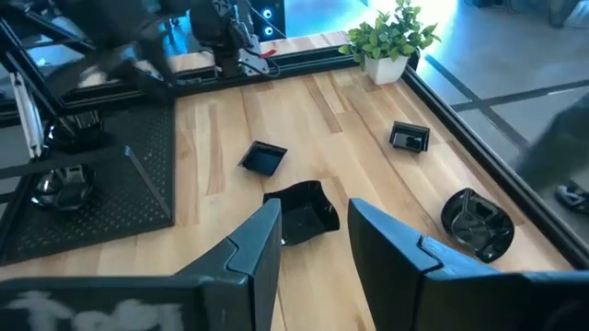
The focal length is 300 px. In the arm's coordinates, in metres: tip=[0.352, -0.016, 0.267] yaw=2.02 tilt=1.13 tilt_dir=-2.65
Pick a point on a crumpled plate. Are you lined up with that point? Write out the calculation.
Crumpled plate: at (301, 213)
Going straight down, the gripper lands: below the image
Offset right in the image ≈ -0.022 m
Offset up in the image ≈ 0.184 m
Image right, in the arm's axes = (cos(yaw), sin(yaw)) = (cos(2.02), sin(2.02)) = (-0.434, 0.901)
Image up, in the arm's axes = (-sin(yaw), cos(yaw)) = (-0.901, -0.434)
Move = offset right × image right + offset up × image up = -0.022 × (-0.434, 0.901) + 0.184 × (-0.901, -0.434) = (-0.156, -0.100) m
Goal = tip + move = (0.352, -0.016) + (-0.156, -0.100) = (0.196, -0.116) m
Length of the move = √((-0.156)² + (-0.100)²) = 0.185 m
Lined up (within 0.02 m)? 0.185 ≥ 0.02, so no
